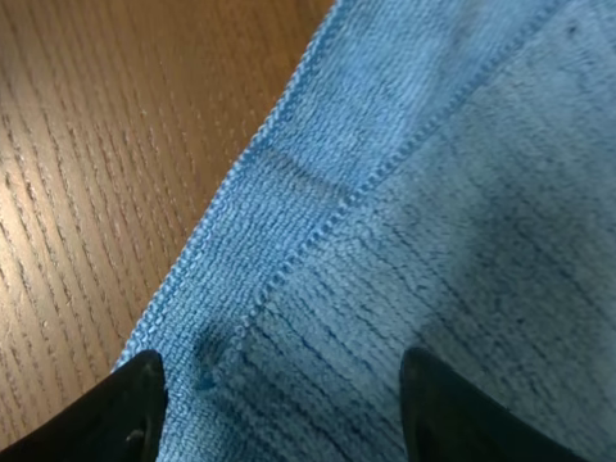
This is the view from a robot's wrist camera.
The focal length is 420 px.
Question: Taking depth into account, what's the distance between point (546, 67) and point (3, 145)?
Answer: Around 15.8 cm

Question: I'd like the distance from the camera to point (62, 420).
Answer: Around 6.0 cm

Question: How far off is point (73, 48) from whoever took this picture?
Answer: Around 10.7 cm

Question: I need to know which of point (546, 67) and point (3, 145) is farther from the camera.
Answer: Point (546, 67)

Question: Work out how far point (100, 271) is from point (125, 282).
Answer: Around 0.7 cm

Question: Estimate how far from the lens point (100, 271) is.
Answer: Around 11.0 cm

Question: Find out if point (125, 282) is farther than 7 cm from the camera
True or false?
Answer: True

